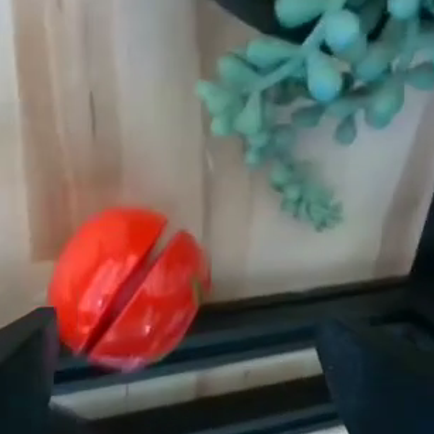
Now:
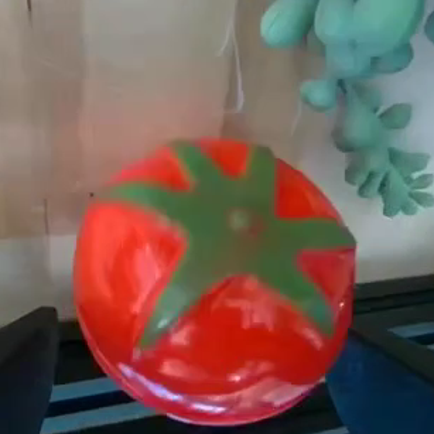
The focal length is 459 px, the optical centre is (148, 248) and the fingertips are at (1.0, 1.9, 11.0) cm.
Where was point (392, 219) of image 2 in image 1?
[324, 234]
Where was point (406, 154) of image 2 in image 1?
[316, 189]
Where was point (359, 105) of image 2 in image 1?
[276, 162]
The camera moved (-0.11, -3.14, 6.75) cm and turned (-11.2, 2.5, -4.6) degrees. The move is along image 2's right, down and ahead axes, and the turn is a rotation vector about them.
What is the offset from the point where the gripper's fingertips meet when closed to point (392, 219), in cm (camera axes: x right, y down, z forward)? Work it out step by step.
In image 1: (324, 234)
Lens distortion: small
Corrected for the turn = (324, 234) rotated by (11.2, -2.5, 4.6) degrees = (309, 157)
Parallax in x = 309 − 392 = -83 px
Pixels from centre = 309 − 148 = 161 px
Depth = (focal length × move right − pixels from centre × move ahead) / parallax = (459 × (-0.11) − 161 × 6.75) / (-83) = (-50.49 − 1086.75) / (-83) = -1137.24 / (-83) = 13.7 cm
Right of the camera = (x − centre x) × depth / focal length = (392 − 148) × 13.7 / 459 = 7.3 cm
Down from the camera = (y − centre y) × depth / focal length = (219 − 248) × 13.7 / 459 = -0.9 cm
From the fingertips = (right, down, depth) − fingertips = (7.3, -0.9, 13.7) − (1.0, 1.9, 11.0) = (6.3, -2.8, 2.7) cm
Between the fingers? no
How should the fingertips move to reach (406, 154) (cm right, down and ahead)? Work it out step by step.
In image 1: (316, 189)
Lens distortion: small
Corrected for the turn = (316, 189) rotated by (11.2, -2.5, 4.6) degrees = (308, 110)
Parallax in x = 308 − 406 = -98 px
Pixels from centre = 308 − 148 = 160 px
Depth = (focal length × move right − pixels from centre × move ahead) / parallax = (459 × (-0.11) − 160 × 6.75) / (-98) = (-50.49 − 1080) / (-98) = -1130.49 / (-98) = 11.5 cm
Right of the camera = (x − centre x) × depth / focal length = (406 − 148) × 11.5 / 459 = 6.5 cm
Down from the camera = (y − centre y) × depth / focal length = (154 − 248) × 11.5 / 459 = -2.4 cm
From the fingertips = (right, down, depth) − fingertips = (6.5, -2.4, 11.5) − (1.0, 1.9, 11.0) = (5.5, -4.3, 0.5) cm
Between the fingers? no
